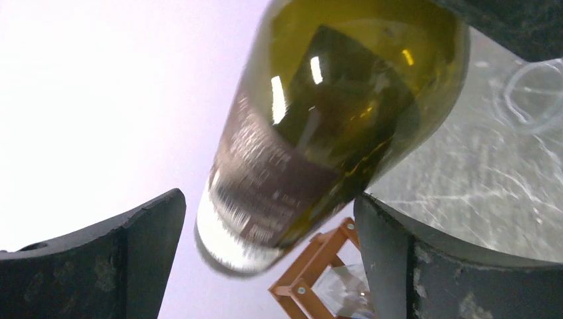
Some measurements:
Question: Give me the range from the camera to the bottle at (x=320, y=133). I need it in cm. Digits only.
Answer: 9.8

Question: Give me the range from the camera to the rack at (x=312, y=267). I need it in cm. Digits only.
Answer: 35.0

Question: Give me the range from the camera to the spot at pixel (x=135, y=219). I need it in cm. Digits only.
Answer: 9.8

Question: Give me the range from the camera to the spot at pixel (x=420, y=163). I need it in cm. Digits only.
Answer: 48.5

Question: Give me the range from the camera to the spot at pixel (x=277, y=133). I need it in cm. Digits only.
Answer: 10.4

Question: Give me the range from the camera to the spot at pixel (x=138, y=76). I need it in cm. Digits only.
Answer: 53.7

